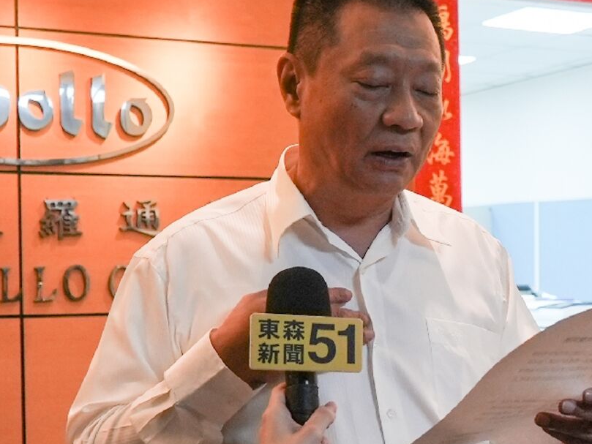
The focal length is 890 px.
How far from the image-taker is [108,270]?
326 cm

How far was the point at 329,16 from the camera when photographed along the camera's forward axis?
1.16m

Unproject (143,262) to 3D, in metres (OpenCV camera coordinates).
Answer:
(-0.20, 0.05, 1.18)

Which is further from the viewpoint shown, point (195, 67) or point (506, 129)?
point (506, 129)

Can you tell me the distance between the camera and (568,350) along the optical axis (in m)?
0.93

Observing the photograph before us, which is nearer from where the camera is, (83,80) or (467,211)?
(83,80)

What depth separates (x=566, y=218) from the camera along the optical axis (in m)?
7.61

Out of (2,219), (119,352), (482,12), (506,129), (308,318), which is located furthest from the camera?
(506,129)

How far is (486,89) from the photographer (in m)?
8.67

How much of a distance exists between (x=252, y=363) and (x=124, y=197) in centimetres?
251

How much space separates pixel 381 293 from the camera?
125 centimetres

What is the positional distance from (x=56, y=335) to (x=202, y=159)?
2.72 ft

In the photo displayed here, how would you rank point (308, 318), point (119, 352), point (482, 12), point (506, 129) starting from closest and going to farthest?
point (308, 318) → point (119, 352) → point (482, 12) → point (506, 129)

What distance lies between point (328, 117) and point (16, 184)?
2.27m

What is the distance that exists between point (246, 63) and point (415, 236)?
228 cm

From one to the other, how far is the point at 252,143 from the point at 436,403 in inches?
93.2

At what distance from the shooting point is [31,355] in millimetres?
3169

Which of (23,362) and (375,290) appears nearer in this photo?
(375,290)

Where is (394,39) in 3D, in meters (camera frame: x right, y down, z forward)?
(0.13, -0.23, 1.12)

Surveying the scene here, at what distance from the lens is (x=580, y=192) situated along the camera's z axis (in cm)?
746

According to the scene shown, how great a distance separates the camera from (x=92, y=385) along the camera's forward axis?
1142 mm

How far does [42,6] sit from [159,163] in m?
0.68

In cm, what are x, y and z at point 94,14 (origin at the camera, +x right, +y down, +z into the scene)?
(-73, -75, 327)
